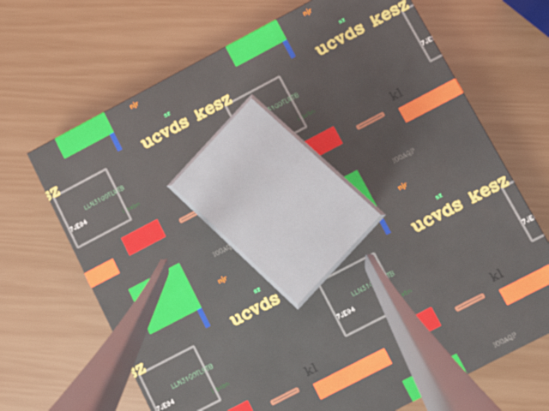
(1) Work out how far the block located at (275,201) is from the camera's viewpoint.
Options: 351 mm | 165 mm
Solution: 165 mm
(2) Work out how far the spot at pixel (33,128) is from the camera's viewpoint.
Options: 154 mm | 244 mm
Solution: 244 mm
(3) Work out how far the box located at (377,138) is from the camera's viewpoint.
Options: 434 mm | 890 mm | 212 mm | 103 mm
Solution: 212 mm
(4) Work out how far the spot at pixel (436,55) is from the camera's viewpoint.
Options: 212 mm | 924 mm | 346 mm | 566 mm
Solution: 212 mm
